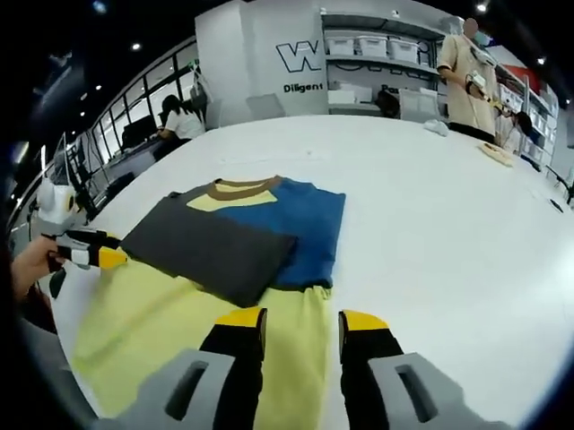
If I'm looking through this camera, how far away is the spot at <164, 299>?
[A] 30.8 cm [B] 15.3 cm
Answer: B
In the actual world, the spot at <209, 308> is how far from the spot at <172, 147>?
[A] 210.1 cm [B] 454.2 cm
Answer: A
I need to know which is nearer the camera, the spot at <212, 147> or the spot at <363, 307>.
[A] the spot at <363, 307> [B] the spot at <212, 147>
Answer: A
